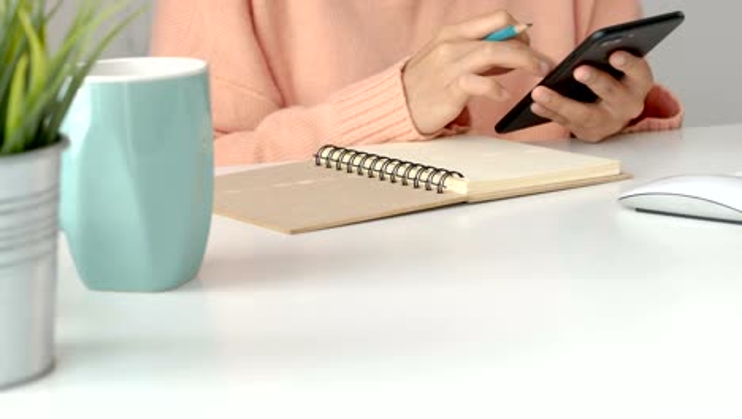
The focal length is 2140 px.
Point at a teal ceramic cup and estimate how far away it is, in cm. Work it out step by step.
Position in the image: (138, 173)
Edges: (129, 291), (148, 57)
Size in the image = sqrt((148 - 129)^2 + (291 - 57)^2) = 235 px
True size: about 11.6 cm
Distance from the camera = focal length * true size / size in the image = 2140 * 11.6 / 235 = 105.6 cm
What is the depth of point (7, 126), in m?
0.95
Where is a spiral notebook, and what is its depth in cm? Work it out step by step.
Position in the image: (398, 181)
Edges: (214, 200), (617, 162)
Size in the image = sqrt((617 - 214)^2 + (200 - 162)^2) = 405 px
True size: about 24.6 cm
Distance from the camera = focal length * true size / size in the image = 2140 * 24.6 / 405 = 130.0 cm
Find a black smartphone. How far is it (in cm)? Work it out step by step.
Position in the image: (596, 59)
Edges: (495, 129), (680, 11)
Size in the image = sqrt((680 - 495)^2 + (129 - 11)^2) = 219 px
True size: about 14.7 cm
Distance from the camera = focal length * true size / size in the image = 2140 * 14.7 / 219 = 143.6 cm
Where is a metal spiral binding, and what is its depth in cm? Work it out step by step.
Position in the image: (384, 167)
Edges: (314, 154), (462, 176)
Size in the image = sqrt((462 - 314)^2 + (176 - 154)^2) = 150 px
True size: about 9.2 cm
Distance from the camera = focal length * true size / size in the image = 2140 * 9.2 / 150 = 131.3 cm
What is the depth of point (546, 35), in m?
1.80
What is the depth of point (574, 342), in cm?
101.3
